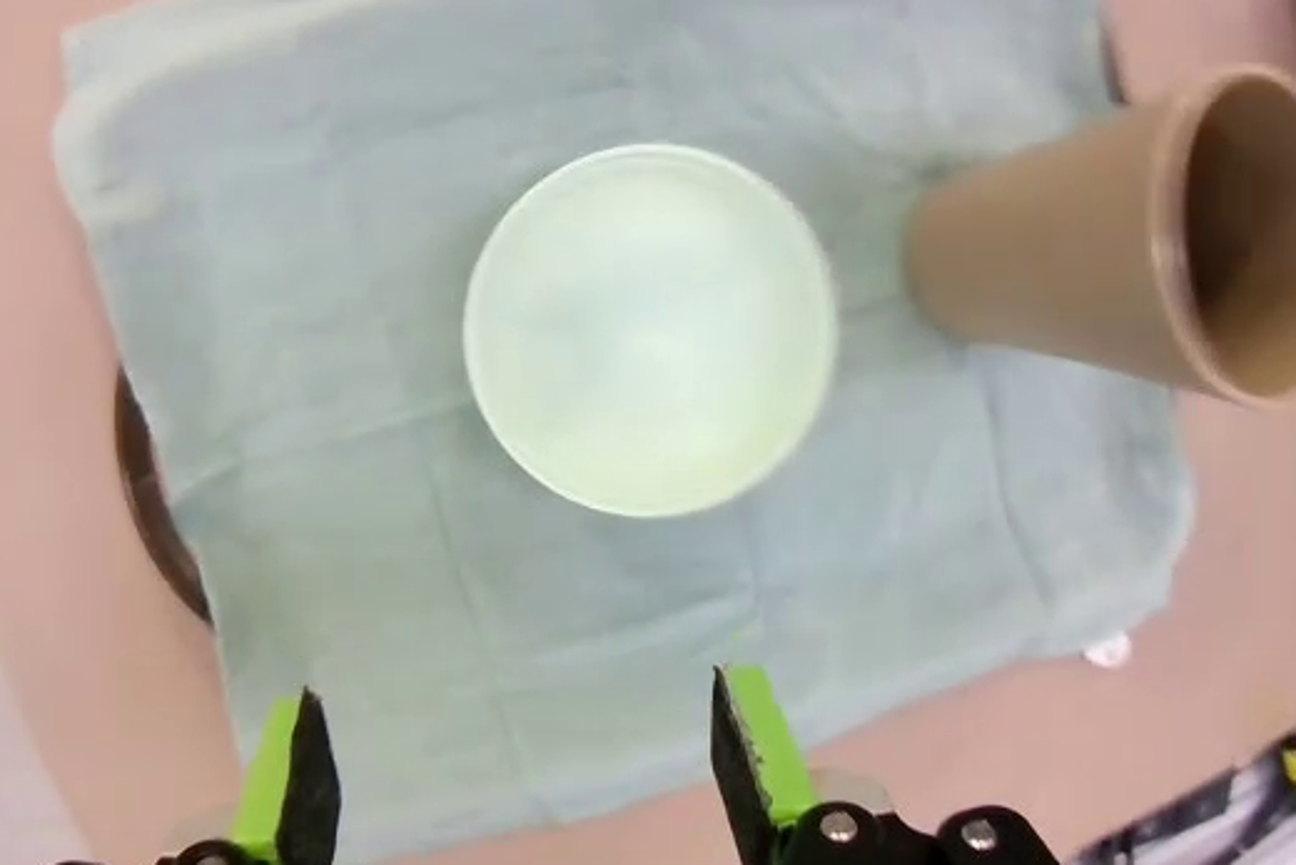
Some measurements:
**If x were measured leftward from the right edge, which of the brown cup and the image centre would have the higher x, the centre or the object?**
the centre

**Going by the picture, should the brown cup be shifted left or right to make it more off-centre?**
right

